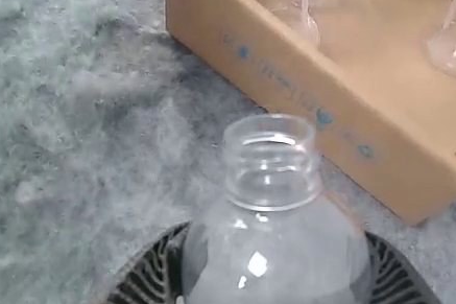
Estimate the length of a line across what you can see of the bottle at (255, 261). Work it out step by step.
Actual size ≈ 4.6 cm
Edge pixels: (182, 261), (368, 261)
Size in pixels = 368 - 182 = 186 px
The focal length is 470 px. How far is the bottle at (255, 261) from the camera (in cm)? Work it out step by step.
Depth = focal length · actual size / size in pixels = 470 · 4.6 / 186 = 11.6 cm
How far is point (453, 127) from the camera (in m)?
0.249
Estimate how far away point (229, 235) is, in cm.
11.1
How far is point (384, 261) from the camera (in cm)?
11.3
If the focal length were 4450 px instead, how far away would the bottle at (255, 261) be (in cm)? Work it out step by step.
Depth = focal length · actual size / size in pixels = 4450 · 4.6 / 186 = 110.1 cm
